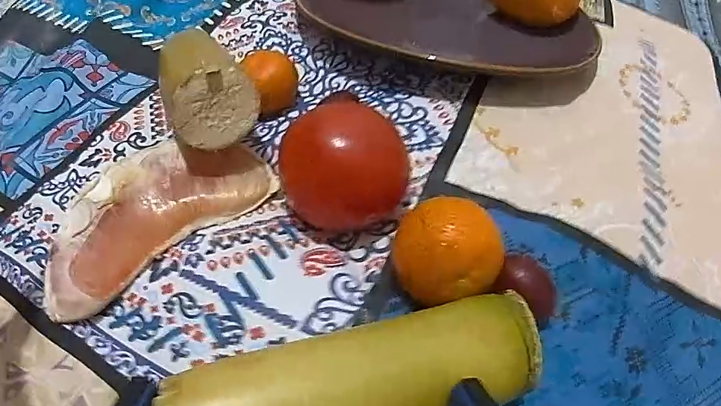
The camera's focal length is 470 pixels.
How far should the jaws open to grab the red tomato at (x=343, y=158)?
I'd put it at 4.6 centimeters.
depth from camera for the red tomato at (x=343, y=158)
Its depth is about 15.3 centimeters.
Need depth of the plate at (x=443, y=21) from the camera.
25.2 centimeters, roughly.
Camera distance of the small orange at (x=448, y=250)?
About 13.7 centimeters.
